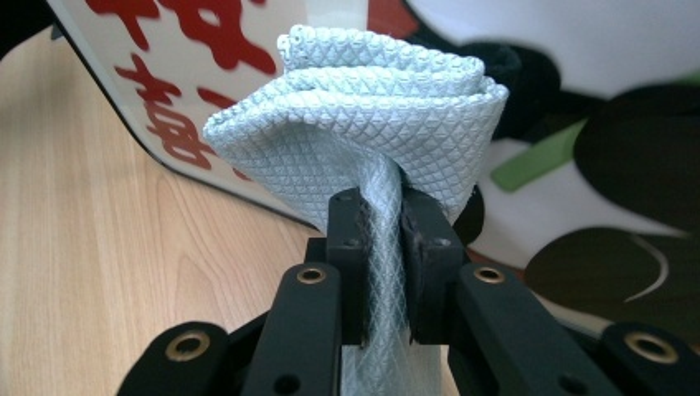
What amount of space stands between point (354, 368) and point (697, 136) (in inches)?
3.19

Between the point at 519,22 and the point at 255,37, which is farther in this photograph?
the point at 255,37

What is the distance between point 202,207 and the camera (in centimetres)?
19.3

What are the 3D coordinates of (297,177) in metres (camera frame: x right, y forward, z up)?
(-0.014, 0.102, 0.006)

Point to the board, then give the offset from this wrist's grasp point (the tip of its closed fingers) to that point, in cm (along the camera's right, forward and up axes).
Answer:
[596, 124], offset (4.0, -4.2, 2.3)

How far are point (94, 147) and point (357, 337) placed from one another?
246 millimetres

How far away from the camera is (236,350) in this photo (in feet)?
0.213

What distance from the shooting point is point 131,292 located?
179 mm

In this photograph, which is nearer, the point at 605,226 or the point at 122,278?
the point at 605,226

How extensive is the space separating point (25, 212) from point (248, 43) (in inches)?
8.94

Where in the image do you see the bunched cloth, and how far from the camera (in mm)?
(364, 108), 81 mm

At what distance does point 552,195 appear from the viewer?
8.6 cm

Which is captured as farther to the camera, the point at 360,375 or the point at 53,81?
the point at 53,81

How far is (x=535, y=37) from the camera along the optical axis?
65 millimetres

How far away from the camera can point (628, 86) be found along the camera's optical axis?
0.207ft

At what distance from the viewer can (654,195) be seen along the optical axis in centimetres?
7.4

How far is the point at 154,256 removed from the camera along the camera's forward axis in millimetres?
186

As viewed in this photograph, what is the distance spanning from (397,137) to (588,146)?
4.0cm

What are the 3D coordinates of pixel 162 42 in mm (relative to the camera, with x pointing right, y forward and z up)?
(-65, 124, 55)
